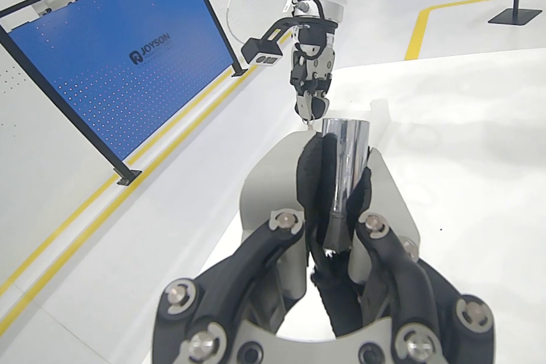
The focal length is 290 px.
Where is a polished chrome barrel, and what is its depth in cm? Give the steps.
Pixel: (345, 136)
Edge pixels: (345, 119), (345, 250)
Size in the image = 250 - 119 = 131 px
Actual size ≈ 5.0 cm
Depth = focal length · actual size / size in the image = 290 · 5.0 / 131 = 11.1 cm
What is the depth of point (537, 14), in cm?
204.1
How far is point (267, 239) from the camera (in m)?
0.088
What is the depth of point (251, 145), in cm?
182.9
